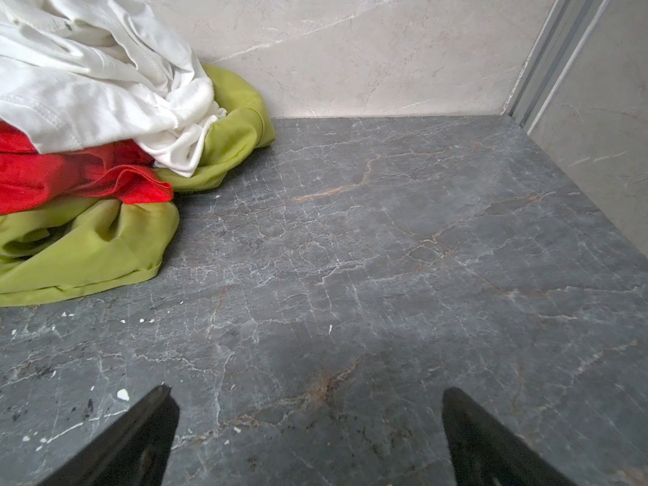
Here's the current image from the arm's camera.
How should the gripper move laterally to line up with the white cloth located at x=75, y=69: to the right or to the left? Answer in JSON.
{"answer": "left"}
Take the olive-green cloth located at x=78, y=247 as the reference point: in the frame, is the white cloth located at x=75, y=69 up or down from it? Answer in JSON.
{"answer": "up"}
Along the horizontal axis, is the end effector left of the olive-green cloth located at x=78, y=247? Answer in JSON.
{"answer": false}
